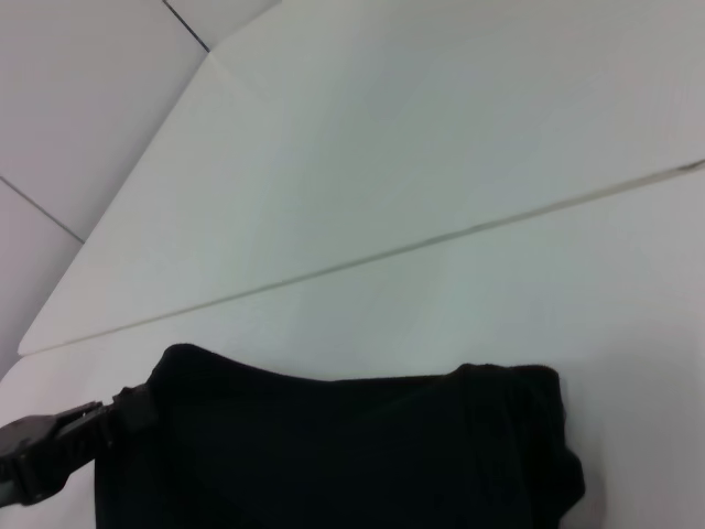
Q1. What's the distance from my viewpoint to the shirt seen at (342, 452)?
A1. 31.6 centimetres from the camera.

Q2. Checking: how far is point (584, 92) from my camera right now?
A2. Looks like 40.1 centimetres.

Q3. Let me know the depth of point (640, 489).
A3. Close to 23.5 centimetres.

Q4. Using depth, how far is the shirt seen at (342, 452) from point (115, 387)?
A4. My estimate is 28.9 centimetres.

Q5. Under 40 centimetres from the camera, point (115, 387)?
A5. No.

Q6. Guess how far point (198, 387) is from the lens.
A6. The camera is 39.3 centimetres from point (198, 387).

